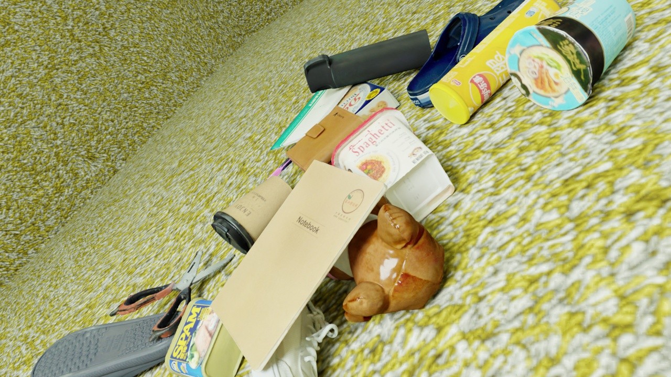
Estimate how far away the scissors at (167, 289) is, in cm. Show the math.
Edges: (110, 314), (234, 254)
True span across the line of sight ≈ 22.8 cm
Apparent span = sqrt((234 - 110)^2 + (314 - 254)^2) = 138 px
Focal length ≈ 480 px
Distance = focal length * true span / apparent span = 480 * 22.8 / 138 = 79.3 cm
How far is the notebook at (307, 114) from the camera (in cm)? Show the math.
Edges: (270, 149), (350, 86)
True span across the line of sight ≈ 21.3 cm
Apparent span = sqrt((350 - 270)^2 + (149 - 86)^2) = 102 px
Distance = focal length * true span / apparent span = 480 * 21.3 / 102 = 100.2 cm
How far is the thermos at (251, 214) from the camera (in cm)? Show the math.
Edges: (278, 176), (229, 243)
True span across the line of sight ≈ 14.2 cm
Apparent span = sqrt((278 - 229)^2 + (243 - 176)^2) = 83 px
Distance = focal length * true span / apparent span = 480 * 14.2 / 83 = 82.1 cm
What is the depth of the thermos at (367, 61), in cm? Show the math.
Edges: (306, 78), (430, 46)
True span across the line of sight ≈ 24.6 cm
Apparent span = sqrt((430 - 306)^2 + (78 - 46)^2) = 128 px
Distance = focal length * true span / apparent span = 480 * 24.6 / 128 = 92.2 cm
